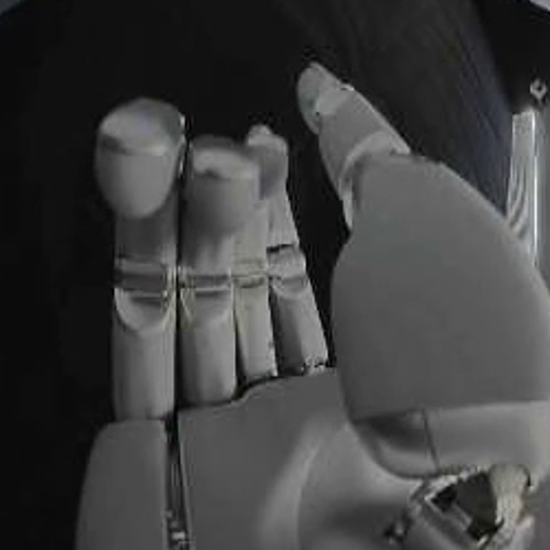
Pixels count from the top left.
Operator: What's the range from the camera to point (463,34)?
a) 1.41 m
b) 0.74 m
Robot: a) 1.41 m
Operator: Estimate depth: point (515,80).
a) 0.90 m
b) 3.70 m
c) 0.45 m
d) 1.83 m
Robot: d) 1.83 m
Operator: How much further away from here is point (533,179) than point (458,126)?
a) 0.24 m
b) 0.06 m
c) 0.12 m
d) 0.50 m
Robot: a) 0.24 m
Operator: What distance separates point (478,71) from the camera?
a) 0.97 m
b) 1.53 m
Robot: b) 1.53 m
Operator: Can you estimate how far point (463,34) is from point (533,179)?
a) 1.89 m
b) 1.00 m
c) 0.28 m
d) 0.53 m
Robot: b) 1.00 m
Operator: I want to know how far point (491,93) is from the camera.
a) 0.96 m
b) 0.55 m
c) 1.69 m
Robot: c) 1.69 m
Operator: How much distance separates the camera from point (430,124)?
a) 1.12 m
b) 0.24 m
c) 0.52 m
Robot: a) 1.12 m
